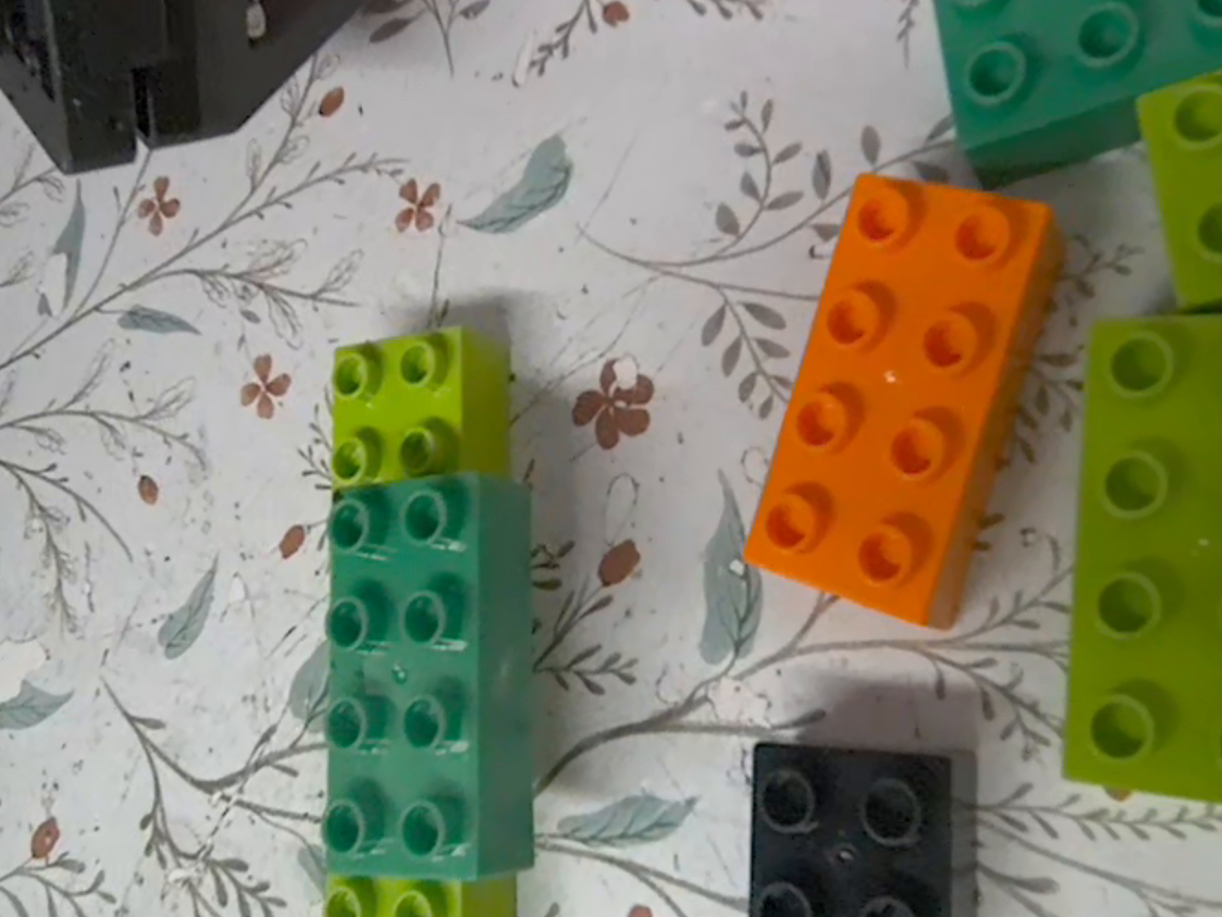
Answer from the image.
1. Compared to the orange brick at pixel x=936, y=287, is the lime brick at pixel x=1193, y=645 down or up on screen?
Down
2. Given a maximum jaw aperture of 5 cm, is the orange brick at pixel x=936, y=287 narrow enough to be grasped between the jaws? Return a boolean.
True
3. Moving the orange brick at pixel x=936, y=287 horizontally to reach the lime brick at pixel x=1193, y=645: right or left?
Right
